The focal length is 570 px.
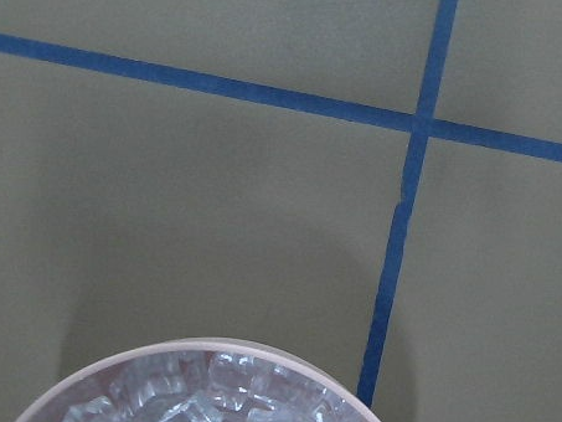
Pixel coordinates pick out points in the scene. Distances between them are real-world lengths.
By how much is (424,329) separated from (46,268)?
22.2cm

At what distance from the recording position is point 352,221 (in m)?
0.327

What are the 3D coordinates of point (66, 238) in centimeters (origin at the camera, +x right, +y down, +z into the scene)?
(-12.4, 1.6, 33.2)

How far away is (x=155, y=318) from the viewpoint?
0.332m

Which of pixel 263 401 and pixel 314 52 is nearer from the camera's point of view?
pixel 263 401

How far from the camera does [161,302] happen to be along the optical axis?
0.332m

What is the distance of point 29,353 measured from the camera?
1.099ft

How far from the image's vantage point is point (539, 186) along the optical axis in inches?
12.68

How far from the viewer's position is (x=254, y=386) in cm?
27.9

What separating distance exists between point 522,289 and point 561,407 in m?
0.073

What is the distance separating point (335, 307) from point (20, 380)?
19.0 cm

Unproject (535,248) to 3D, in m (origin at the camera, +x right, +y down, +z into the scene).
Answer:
(0.144, 0.022, 0.323)

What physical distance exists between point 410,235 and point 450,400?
0.326 ft

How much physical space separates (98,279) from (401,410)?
191 mm

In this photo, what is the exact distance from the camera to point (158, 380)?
0.873 ft

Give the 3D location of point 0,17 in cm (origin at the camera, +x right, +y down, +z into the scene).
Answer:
(-15.8, -10.9, 33.0)

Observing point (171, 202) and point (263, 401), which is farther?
point (171, 202)

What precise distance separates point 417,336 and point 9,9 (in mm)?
297

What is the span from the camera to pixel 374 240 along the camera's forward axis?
0.326 metres

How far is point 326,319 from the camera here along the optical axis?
0.329 m
